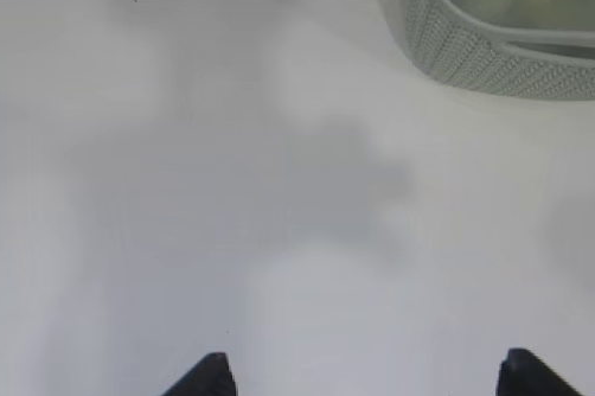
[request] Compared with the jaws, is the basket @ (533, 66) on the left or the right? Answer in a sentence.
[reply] I'd say right.
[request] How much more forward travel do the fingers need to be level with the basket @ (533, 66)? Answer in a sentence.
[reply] I'd say 162mm.
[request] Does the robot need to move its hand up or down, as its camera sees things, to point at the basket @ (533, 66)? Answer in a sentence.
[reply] Go up.
